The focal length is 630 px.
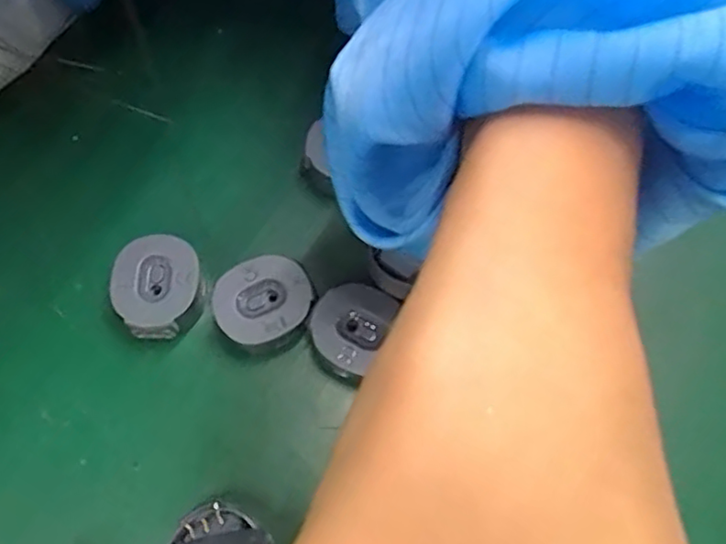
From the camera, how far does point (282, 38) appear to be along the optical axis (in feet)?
0.719

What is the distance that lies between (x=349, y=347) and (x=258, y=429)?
0.036 meters

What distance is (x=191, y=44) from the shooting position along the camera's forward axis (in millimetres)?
224

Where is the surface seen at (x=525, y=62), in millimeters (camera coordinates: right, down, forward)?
(25, -32, 96)

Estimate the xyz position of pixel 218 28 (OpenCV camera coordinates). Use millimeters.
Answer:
(-51, -85, 221)

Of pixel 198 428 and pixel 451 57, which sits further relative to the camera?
pixel 198 428

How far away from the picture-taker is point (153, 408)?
182 millimetres

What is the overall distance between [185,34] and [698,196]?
6.86 inches

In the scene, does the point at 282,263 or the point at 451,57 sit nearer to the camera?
the point at 451,57

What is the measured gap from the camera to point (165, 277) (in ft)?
0.597

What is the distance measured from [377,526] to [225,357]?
0.116 m

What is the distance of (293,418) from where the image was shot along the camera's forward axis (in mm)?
181

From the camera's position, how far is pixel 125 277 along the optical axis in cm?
18.1

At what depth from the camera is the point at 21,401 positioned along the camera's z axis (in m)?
0.181

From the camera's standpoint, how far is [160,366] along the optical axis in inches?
7.36

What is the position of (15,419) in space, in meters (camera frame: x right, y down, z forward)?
(-0.100, 0.042, 0.179)

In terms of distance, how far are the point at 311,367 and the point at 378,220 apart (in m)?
0.062

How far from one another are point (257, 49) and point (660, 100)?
0.158m

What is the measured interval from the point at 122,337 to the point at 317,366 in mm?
61

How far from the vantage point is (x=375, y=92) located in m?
0.110

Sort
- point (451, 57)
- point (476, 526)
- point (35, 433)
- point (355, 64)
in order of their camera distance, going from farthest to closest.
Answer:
1. point (35, 433)
2. point (355, 64)
3. point (451, 57)
4. point (476, 526)

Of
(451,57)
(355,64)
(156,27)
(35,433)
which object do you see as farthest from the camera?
(156,27)

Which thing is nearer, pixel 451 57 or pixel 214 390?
pixel 451 57
